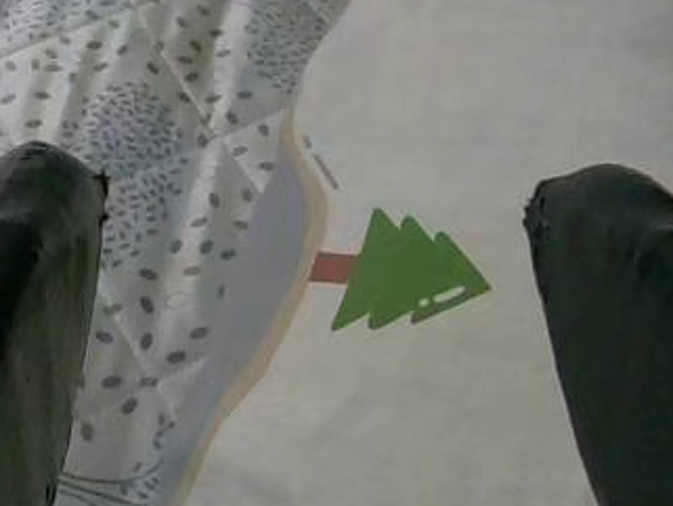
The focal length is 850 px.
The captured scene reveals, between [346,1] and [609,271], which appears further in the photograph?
[346,1]

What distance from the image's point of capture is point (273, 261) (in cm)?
31.1

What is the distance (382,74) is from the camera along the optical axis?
31.6 centimetres

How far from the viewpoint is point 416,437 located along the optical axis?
0.251m

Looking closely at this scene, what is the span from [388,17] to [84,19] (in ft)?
0.708

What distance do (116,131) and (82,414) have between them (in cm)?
14.7

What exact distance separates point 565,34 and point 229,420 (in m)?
0.168

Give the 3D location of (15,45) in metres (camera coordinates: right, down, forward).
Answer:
(-0.177, -0.114, 0.451)

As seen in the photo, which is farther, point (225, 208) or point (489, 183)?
point (225, 208)

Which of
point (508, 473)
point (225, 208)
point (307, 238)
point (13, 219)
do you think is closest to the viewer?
point (13, 219)

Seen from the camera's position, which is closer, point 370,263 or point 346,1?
point 370,263

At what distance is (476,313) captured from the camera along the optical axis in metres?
0.257

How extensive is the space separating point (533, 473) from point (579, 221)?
158 mm

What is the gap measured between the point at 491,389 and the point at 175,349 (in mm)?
186

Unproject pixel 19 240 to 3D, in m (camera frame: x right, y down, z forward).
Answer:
(-0.027, -0.001, 0.072)

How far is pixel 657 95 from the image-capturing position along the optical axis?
0.888 feet

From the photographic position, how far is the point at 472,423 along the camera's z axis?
24.7cm

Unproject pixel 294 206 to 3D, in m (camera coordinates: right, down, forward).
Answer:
(-0.016, -0.017, 0.315)

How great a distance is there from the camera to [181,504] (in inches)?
11.33

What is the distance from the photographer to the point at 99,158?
42.6cm

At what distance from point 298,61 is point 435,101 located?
0.194m

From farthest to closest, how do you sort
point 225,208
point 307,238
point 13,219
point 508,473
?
point 225,208 > point 307,238 > point 508,473 > point 13,219

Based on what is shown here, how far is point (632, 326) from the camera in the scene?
83 millimetres
